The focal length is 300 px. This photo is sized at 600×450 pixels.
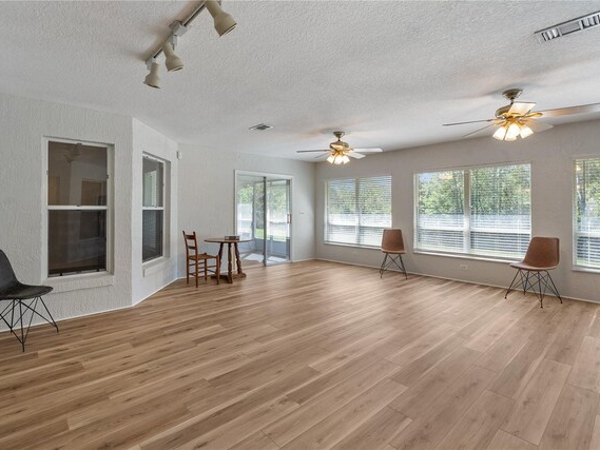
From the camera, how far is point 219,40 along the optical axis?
7.46 ft

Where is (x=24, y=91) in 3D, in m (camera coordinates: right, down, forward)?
(-2.92, -1.42, 3.12)

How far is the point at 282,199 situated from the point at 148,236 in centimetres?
350

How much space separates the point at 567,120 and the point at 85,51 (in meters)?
5.91

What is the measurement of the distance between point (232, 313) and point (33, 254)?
2358 millimetres

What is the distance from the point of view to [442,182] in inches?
235

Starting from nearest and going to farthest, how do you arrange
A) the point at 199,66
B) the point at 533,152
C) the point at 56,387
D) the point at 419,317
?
the point at 56,387 < the point at 199,66 < the point at 419,317 < the point at 533,152

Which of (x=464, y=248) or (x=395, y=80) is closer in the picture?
(x=395, y=80)

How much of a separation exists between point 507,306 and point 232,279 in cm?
433

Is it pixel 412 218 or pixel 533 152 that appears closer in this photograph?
pixel 533 152

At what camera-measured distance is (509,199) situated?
5174 millimetres

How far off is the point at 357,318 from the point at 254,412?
79.1 inches

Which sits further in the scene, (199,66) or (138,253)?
(138,253)

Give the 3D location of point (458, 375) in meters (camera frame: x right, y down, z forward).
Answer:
(1.25, 1.19, 2.43)

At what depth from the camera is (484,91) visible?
3310mm

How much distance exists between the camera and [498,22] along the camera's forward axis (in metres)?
2.12

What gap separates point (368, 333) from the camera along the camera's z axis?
323 cm

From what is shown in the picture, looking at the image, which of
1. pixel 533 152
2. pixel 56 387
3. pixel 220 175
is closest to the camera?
pixel 56 387

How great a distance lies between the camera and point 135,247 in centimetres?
413

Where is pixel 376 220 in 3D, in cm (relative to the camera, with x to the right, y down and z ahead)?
(176, -10, 700)

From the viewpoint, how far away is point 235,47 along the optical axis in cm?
237

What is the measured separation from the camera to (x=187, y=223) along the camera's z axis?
5.81 meters

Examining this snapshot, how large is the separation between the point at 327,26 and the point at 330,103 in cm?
153
